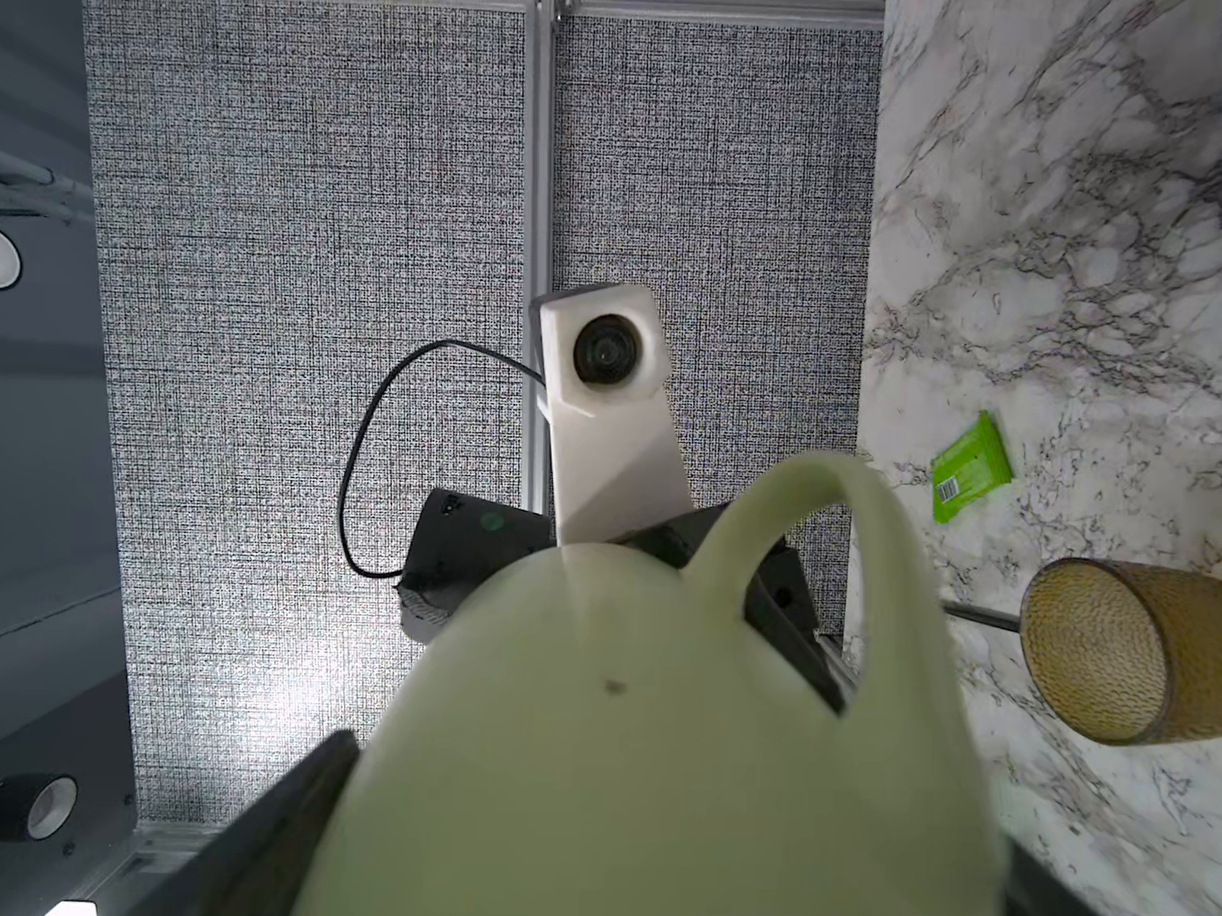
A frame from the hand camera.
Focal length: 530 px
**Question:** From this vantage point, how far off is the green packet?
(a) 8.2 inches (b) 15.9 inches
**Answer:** (b)

